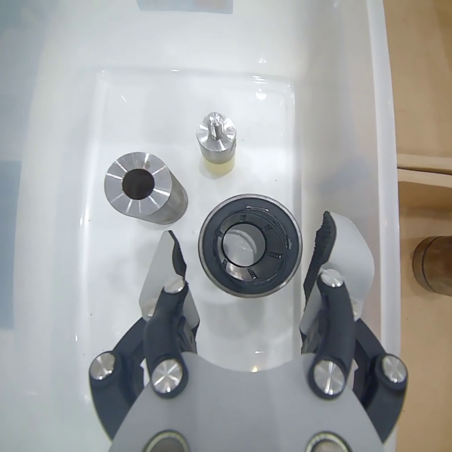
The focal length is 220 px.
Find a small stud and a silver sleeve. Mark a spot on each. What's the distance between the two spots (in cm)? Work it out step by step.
Small stud: pixel (215, 139), depth ≈ 13.1 cm
Silver sleeve: pixel (145, 189), depth ≈ 12.6 cm
Gap across the image ≈ 5.1 cm
Depth gap = 13.1 - 12.6 = 0.5 cm
Distance = √(gap across the image² + depth gap²) = √(5.1² + 0.5²) = 5.1 cm
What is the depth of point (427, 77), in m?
0.205
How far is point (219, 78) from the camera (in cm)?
18.3
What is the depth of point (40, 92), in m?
0.164
